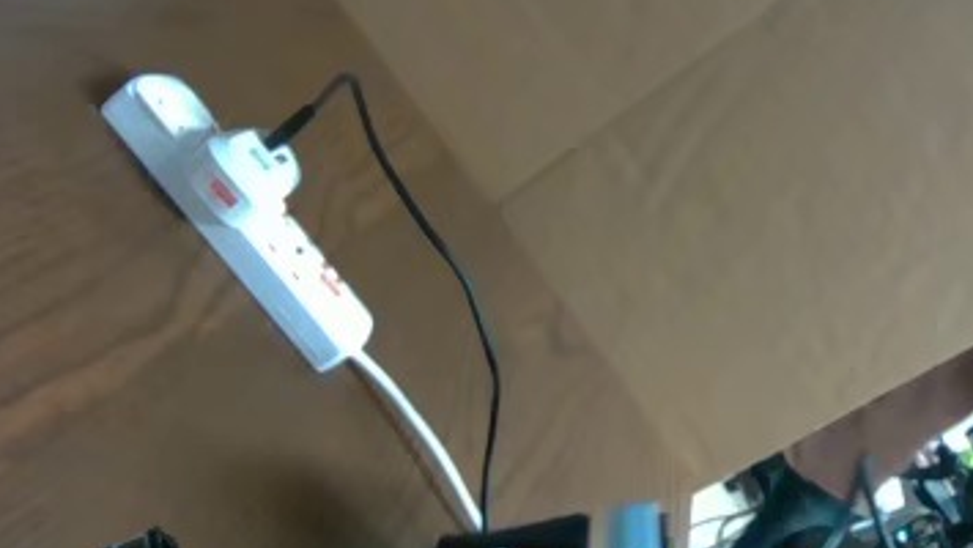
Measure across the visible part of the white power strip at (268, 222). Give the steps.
True size ≈ 20.7 cm
Endpoints: (142, 74), (366, 337)
Size in pixels = √((366 - 142)² + (337 - 74)²) = 345 px
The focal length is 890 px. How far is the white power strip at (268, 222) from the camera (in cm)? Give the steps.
Distance from the camera = focal length × true size / size in pixels = 890 × 20.7 / 345 = 53.4 cm
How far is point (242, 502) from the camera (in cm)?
45.1
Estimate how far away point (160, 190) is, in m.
0.53
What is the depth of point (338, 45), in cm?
87.2
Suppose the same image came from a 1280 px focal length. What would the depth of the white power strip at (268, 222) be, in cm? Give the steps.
Distance from the camera = focal length × true size / size in pixels = 1280 × 20.7 / 345 = 76.8 cm
